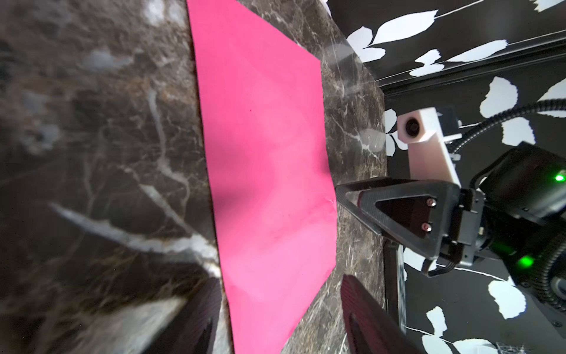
The paper at [260, 85]: nearer than 20 cm to the end effector's fingertips? True or false?
True.
